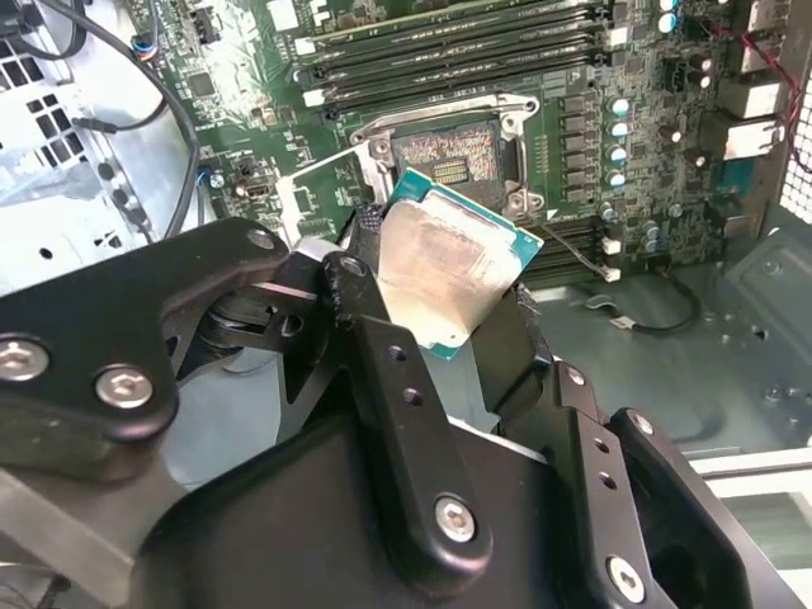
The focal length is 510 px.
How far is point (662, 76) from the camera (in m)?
0.256
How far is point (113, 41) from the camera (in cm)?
24.0
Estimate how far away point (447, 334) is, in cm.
15.8
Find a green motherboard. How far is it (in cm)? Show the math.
Position in the image: (607, 83)
Edges: (199, 136), (732, 136)
Span in pixels = 732 - 199 = 533 px
True span ≈ 27.8 cm
Depth = focal length * true span / span in pixels = 510 * 27.8 / 533 = 26.6 cm
